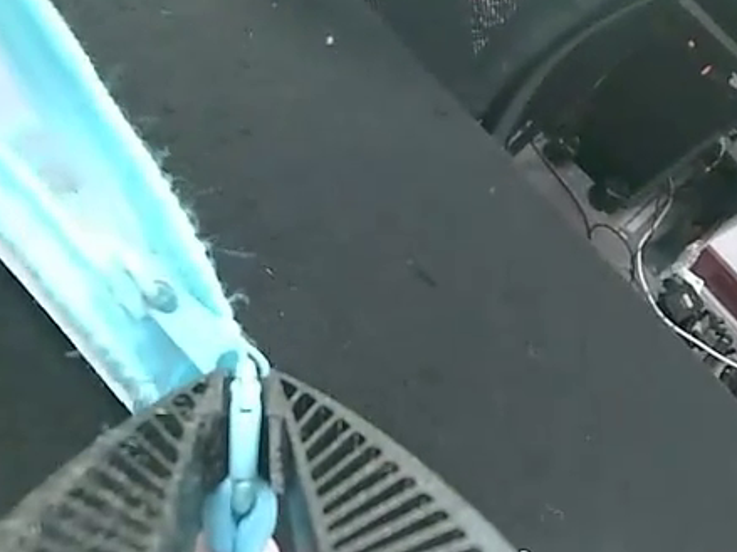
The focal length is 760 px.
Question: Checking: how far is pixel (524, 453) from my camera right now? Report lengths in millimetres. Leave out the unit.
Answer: 386

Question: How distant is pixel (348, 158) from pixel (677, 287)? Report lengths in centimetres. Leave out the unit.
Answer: 145.9

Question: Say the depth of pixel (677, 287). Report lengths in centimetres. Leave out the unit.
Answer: 171.0

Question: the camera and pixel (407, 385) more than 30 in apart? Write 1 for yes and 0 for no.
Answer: 0

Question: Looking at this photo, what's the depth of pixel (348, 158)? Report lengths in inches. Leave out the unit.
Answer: 16.5

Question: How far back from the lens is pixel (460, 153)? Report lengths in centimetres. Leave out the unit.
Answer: 46.5

